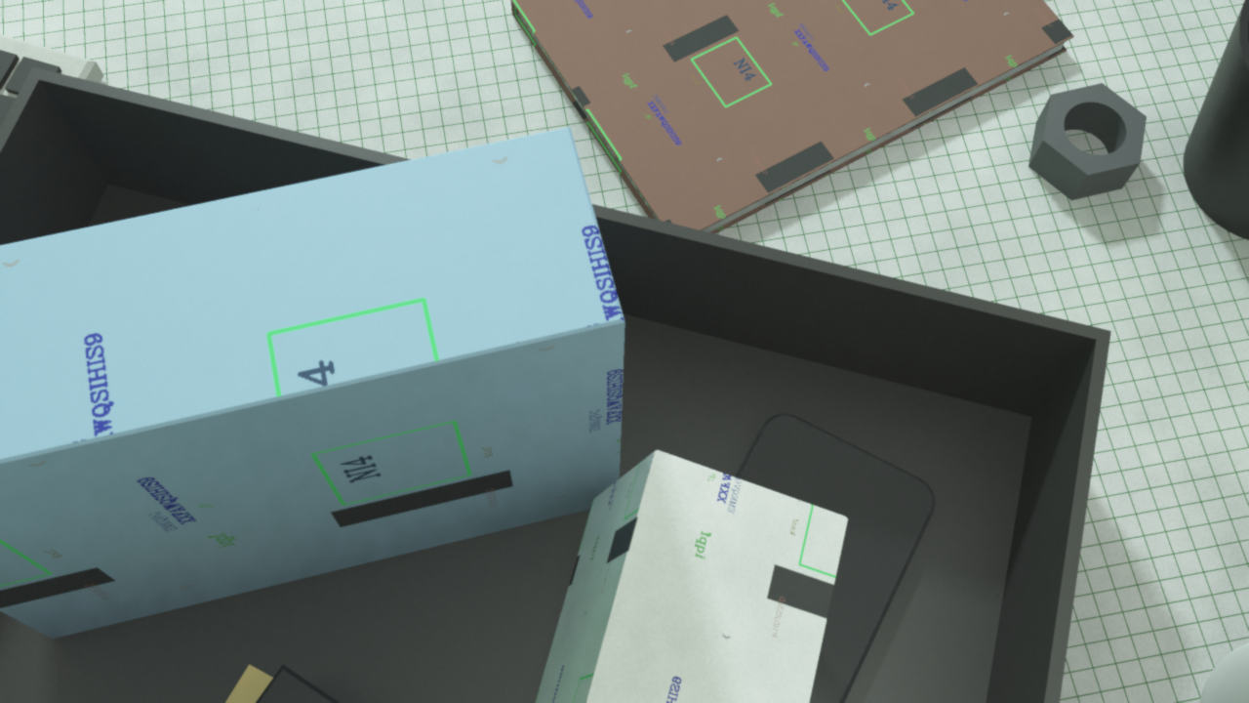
### I need to know if the nut near (1096, 120) is closer than 0.3 m to the camera. (Y/N)
N

### Quick check: how far is the nut near (1096, 120) from the box near (302, 382) in m? Round it.
0.36 m

### What's the distance to the box near (302, 382) from the camera position in m? Round it.
0.34 m

### Estimate the distance from the camera to pixel (171, 188). Give it in m. Round it.
0.53 m

### Let me know the depth of pixel (807, 581). Give it in m. Round it.
0.40 m

### Along the viewing direction, how far away is pixel (185, 568) in m? Round it.
0.43 m

### Pixel (239, 170): more than 0.9 m from the lens or not? (Y/N)
N

### Tell me the distance between the camera and pixel (895, 320). Give it in m. Round it.
0.46 m

